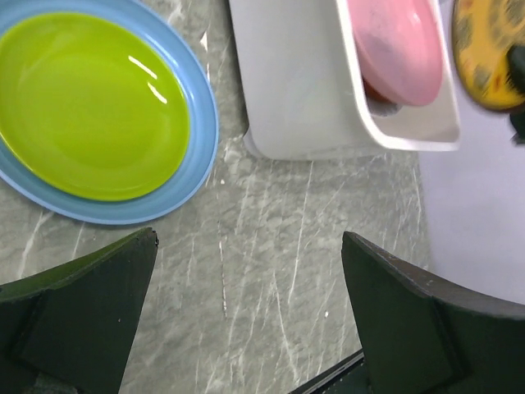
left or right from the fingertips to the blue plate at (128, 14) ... left
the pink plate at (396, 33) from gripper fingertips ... 14 in
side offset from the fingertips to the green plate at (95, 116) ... 5 in to the left
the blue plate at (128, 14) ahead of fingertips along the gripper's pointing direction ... 9 in
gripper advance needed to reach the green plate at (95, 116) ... 5 in
